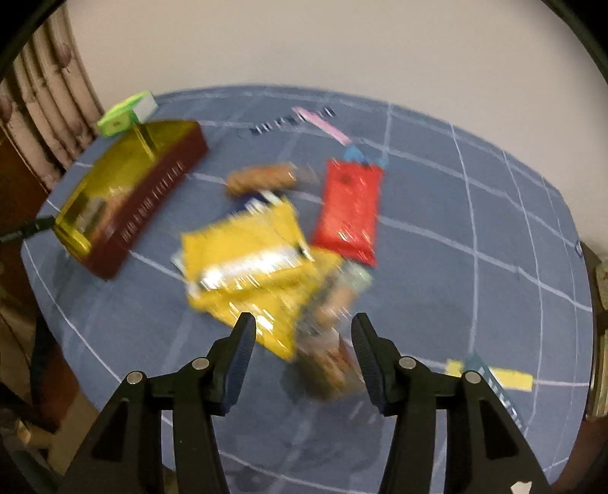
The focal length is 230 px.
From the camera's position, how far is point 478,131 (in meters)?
0.31

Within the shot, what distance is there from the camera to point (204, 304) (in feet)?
0.54

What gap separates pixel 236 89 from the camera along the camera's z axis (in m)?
0.40

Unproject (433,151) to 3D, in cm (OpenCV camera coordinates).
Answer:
(19.1, -15.6, 27.9)

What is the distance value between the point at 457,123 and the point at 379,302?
397mm

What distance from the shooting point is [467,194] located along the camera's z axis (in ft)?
0.79

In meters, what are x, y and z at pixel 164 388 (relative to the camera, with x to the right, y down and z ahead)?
(-0.047, 0.044, 0.061)

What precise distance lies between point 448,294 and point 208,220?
9.75 inches

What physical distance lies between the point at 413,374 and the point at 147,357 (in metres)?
0.21

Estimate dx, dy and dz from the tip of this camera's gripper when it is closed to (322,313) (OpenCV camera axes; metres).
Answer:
(0.013, 0.004, 0.038)

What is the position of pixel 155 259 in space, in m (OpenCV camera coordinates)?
(-0.154, 0.001, 0.210)

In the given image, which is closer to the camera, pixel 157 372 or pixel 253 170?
pixel 157 372

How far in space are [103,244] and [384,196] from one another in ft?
1.01

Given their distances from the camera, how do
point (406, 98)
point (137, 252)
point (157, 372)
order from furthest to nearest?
point (406, 98)
point (137, 252)
point (157, 372)

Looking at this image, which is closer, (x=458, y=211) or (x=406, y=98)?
(x=458, y=211)

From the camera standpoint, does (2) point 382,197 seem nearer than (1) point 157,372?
No

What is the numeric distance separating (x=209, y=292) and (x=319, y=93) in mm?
406

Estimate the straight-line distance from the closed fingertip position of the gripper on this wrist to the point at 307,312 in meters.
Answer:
0.04

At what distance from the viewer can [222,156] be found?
280mm

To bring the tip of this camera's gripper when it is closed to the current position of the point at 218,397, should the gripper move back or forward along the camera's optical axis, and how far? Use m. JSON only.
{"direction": "back", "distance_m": 0.069}

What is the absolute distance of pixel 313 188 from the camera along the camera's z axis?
0.797ft

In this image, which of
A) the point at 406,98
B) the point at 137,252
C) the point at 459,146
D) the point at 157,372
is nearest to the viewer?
the point at 157,372

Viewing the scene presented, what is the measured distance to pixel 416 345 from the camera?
0.17m

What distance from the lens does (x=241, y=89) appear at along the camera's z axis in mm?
395

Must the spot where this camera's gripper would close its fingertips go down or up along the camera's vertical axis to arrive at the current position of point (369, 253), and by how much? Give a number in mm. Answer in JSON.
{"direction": "up", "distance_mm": 40}

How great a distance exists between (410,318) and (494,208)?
0.21m

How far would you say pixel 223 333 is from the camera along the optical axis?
17.5cm
